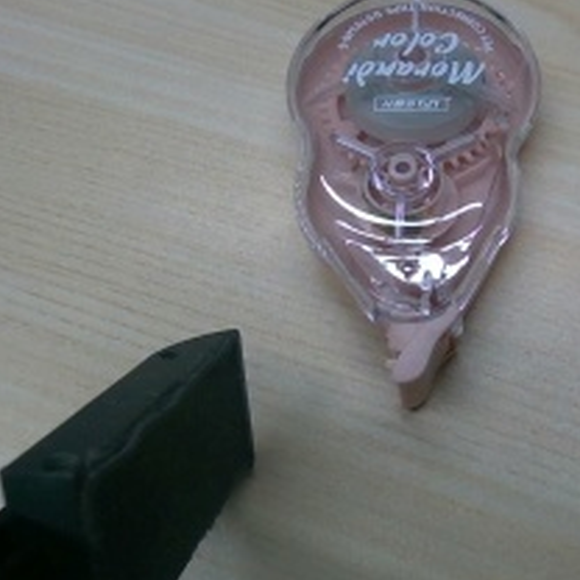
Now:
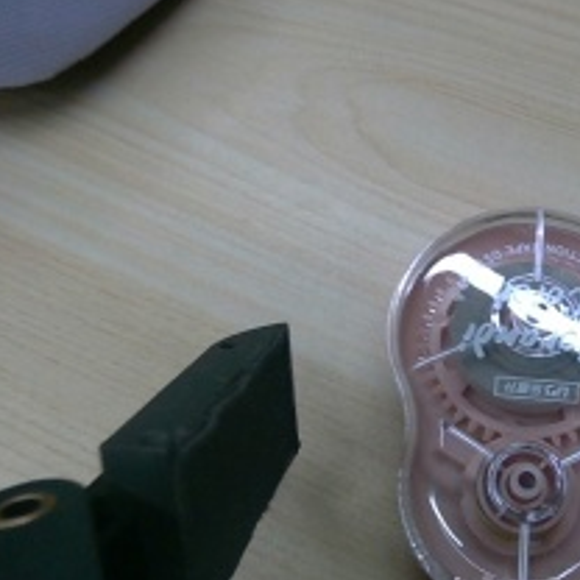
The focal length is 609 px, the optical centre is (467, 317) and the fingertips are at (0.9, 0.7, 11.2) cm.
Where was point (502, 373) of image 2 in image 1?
[380, 95]
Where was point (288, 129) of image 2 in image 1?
out of view
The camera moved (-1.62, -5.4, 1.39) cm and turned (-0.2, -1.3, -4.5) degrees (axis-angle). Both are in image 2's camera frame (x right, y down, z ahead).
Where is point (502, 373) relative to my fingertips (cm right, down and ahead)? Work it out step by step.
In image 1: (380, 95)
Lens distortion: small
With the camera's turn undone = (380, 95) rotated by (0.2, 1.3, 4.5) degrees = (412, 88)
Shift in y = 88 - 373 = -285 px
Pixels from centre = 88 - 317 = -229 px
Depth = (focal length * move down - pixels from centre * move ahead) / shift = (609 * (-5.4) - (-229) * 1.39) / (-285) = (-3288.6 - (-318.31)) / (-285) = -2970.29 / (-285) = 10.4 cm
Right of the camera = (x - centre x) * depth / focal length = (502 - 467) * 10.4 / 609 = 0.6 cm
Down from the camera = (y - centre y) * depth / focal length = (373 - 317) * 10.4 / 609 = 1.0 cm
Offset = (right, down, depth) - fingertips = (0.6, 1.0, 10.4) - (0.9, 0.7, 11.2) = (-0.3, 0.3, -0.8) cm
Between the fingers? yes
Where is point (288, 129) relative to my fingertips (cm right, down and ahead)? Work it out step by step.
In image 1: out of view, so can't triangulate
Depth by eye ~ 15.0 cm
Right of the camera = (x - centre x) * depth / focal length = (288 - 467) * 15.0 / 609 = -4.4 cm
Down from the camera = (y - centre y) * depth / focal length = (129 - 317) * 15.0 / 609 = -4.6 cm
Offset = (right, down, depth) - fingertips = (-4.4, -4.6, 15.0) - (0.9, 0.7, 11.2) = (-5.3, -5.3, 3.8) cm
Between the fingers? no
